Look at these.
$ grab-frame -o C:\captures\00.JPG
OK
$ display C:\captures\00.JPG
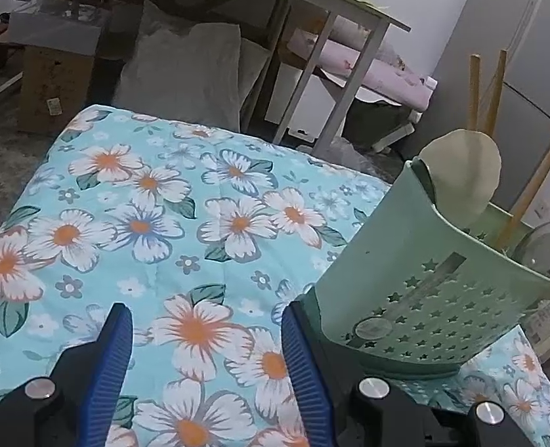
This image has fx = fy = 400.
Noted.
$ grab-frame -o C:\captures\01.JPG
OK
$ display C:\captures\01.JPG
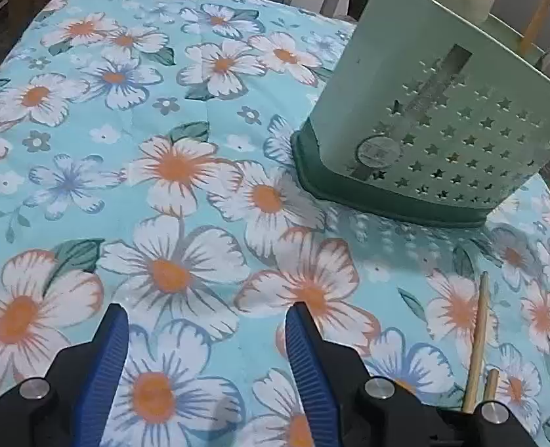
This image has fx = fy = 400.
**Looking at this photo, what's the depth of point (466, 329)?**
22.6 cm

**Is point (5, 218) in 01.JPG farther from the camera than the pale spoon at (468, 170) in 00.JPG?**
no

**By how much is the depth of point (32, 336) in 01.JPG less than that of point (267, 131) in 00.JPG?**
164.8 cm

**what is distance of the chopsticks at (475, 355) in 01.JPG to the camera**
21.4 cm

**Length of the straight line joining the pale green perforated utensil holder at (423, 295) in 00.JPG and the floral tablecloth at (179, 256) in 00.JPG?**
17.4 cm

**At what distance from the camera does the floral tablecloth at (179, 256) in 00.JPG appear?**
29.4 cm

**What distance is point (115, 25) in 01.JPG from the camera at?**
31.2 cm

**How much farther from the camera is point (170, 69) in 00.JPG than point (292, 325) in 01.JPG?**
117.0 cm

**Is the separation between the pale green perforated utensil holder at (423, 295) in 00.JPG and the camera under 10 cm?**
no

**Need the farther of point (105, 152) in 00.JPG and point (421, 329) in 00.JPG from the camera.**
point (105, 152) in 00.JPG

